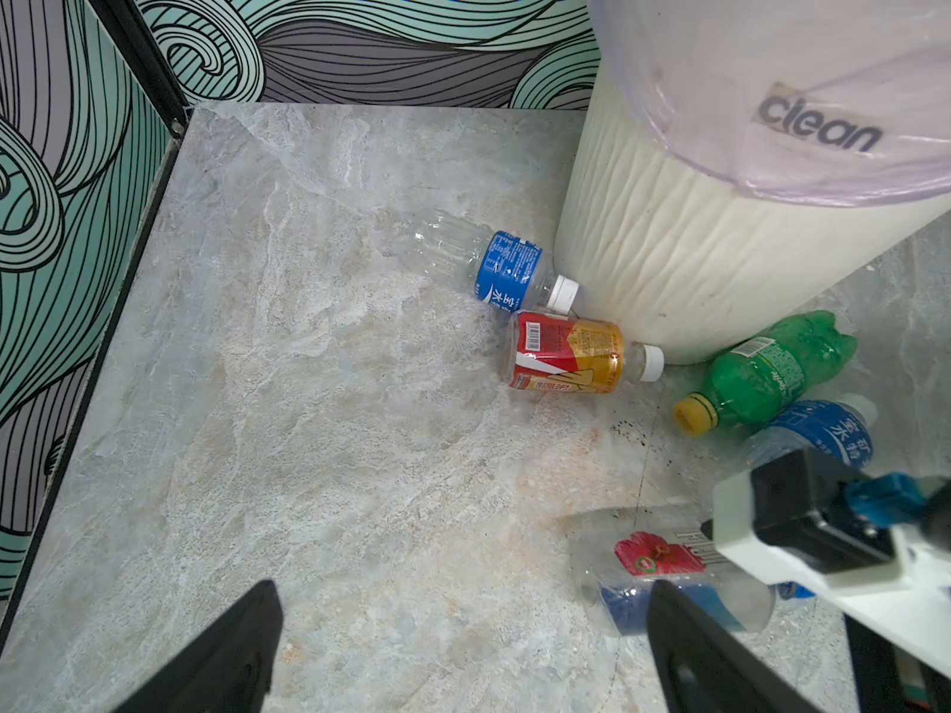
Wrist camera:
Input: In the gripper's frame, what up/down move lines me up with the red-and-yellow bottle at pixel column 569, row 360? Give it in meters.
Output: In the tool frame, the vertical correction needed to align with the red-and-yellow bottle at pixel column 569, row 360 is 0.054 m down.
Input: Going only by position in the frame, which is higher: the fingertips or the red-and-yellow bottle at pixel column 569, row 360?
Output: The red-and-yellow bottle at pixel column 569, row 360 is higher in the frame.
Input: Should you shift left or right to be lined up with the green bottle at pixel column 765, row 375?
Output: Looks like right.
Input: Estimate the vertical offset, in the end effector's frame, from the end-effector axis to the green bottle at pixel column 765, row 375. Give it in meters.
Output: In the gripper frame, the vertical correction needed to align with the green bottle at pixel column 765, row 375 is 0.064 m down.
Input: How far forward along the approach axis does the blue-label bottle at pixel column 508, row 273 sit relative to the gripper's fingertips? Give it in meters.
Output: 0.289 m more.
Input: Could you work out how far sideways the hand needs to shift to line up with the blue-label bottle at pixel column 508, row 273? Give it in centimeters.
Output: For the blue-label bottle at pixel column 508, row 273: 4.4 cm right.
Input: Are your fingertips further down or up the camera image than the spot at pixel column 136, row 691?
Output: In the camera image, the fingertips appear further up.
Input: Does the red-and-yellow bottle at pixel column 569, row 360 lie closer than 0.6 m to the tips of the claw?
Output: Yep
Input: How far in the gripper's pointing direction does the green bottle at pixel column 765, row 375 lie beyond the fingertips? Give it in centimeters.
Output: Roughly 22.3 cm.
